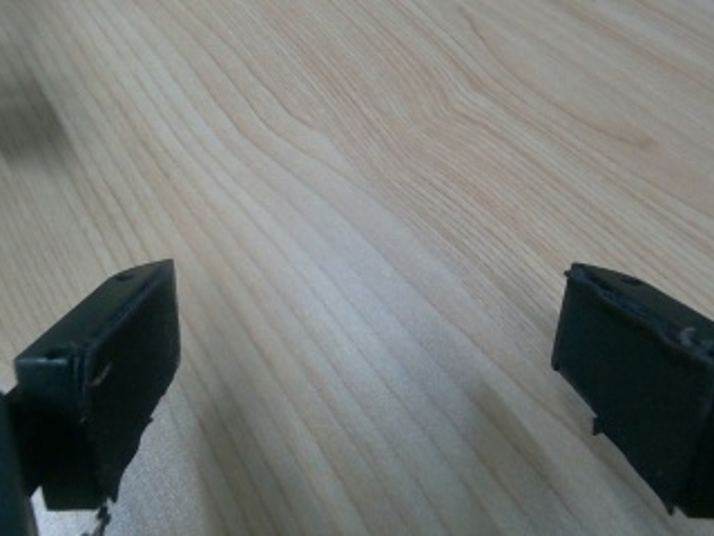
> Give me the depth of the point at column 83, row 217.
133 millimetres
> Which is at less depth: the point at column 601, row 88 or the point at column 168, row 213?
the point at column 168, row 213
> I need to know if the point at column 393, row 184 is closer than 320 millimetres to the camera.
yes
> The point at column 427, row 152 vs the point at column 371, row 349: how much deeper into the scene is the first?
40 millimetres
> In this picture, how far from the camera is the point at column 68, row 83?
162 millimetres
> So how far is the point at column 68, row 83 from the point at column 427, row 152?
128 millimetres
